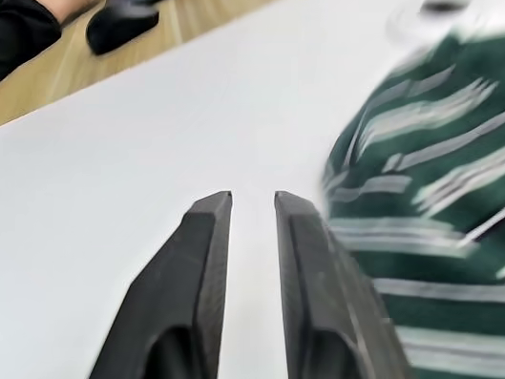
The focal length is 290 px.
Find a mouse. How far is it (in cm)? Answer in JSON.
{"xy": [123, 25], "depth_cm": 34.9}
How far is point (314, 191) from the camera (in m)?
0.153
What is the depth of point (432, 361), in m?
0.097
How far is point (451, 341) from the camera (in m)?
0.098
